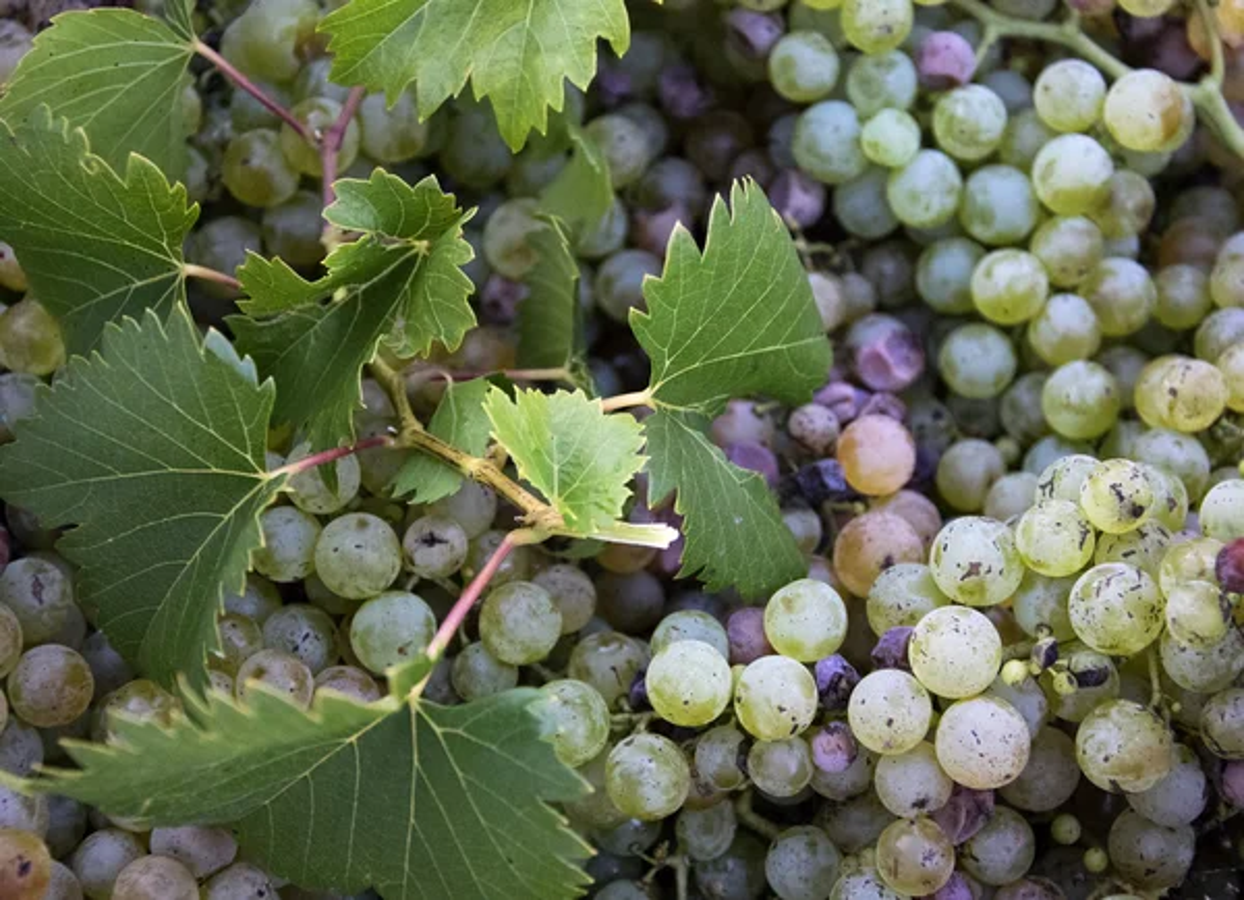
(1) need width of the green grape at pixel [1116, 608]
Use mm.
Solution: ~15 mm
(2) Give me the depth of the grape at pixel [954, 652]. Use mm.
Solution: ~376 mm
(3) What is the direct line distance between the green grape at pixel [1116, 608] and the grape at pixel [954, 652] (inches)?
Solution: ~1 in
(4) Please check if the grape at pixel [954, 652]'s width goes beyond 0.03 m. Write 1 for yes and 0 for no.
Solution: 0
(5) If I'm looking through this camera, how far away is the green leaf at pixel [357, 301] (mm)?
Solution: ~391 mm
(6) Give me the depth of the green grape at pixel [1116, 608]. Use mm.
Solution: ~373 mm
